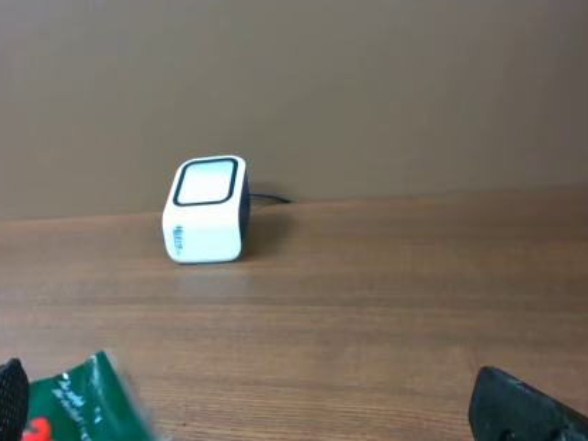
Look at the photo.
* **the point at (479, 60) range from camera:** 21.6 in
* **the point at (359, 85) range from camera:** 22.6 in
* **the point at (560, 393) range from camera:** 12.7 in
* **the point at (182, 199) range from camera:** 21.0 in
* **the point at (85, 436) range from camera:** 11.8 in
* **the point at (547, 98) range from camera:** 22.1 in
